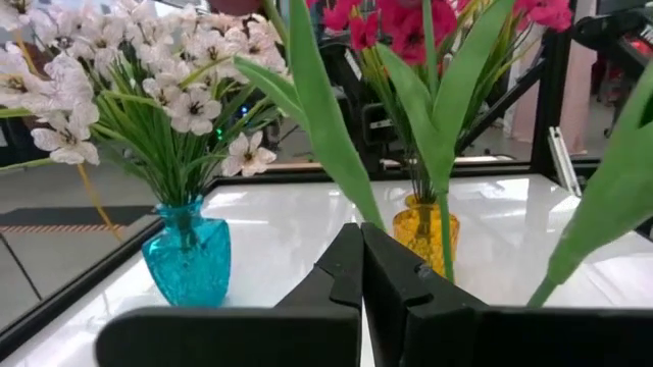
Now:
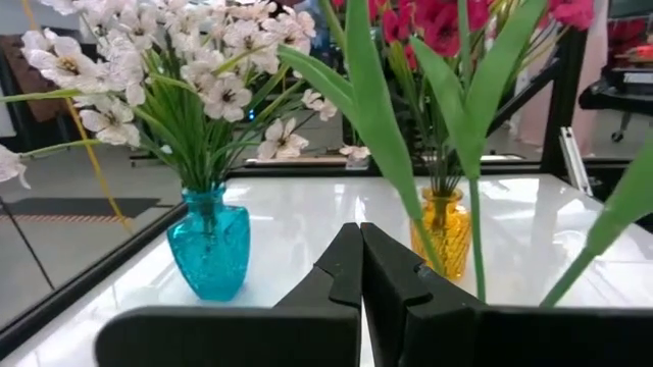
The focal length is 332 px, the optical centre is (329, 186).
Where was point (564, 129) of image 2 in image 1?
[552, 130]
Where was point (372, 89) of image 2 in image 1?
[324, 105]
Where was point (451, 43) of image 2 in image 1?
[420, 50]
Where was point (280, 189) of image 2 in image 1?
[267, 196]
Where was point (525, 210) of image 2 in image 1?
[518, 209]
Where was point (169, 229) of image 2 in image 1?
[145, 245]
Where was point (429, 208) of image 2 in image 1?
[412, 215]
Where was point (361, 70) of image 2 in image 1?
[307, 85]
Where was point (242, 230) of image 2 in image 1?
[221, 244]
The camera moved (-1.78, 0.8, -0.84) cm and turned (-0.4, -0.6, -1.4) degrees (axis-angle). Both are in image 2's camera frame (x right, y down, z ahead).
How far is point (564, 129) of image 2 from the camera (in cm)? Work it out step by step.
Match in image 1: (552, 130)
Lens distortion: small
With the camera's turn undone = (552, 130) rotated by (0.4, 0.6, 1.4) degrees = (559, 133)
Disparity in x = 559 - 564 = -5 px, too small to triangulate
Depth by eye ≈ 67.1 cm
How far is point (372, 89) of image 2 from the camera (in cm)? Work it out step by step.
Match in image 1: (324, 105)
Lens distortion: small
With the camera's turn undone = (324, 105) rotated by (0.4, 0.6, 1.4) degrees = (329, 102)
Disparity in x = 329 - 372 = -43 px
Pixels from centre = 329 - 329 = 0 px
Depth = (focal length · move right - pixels from centre · move ahead) / disparity = (332 · (-1.78) - 0 · (-0.84)) / (-43) = (-590.96 - 0) / (-43) = -590.96 / (-43) = 13.7 cm
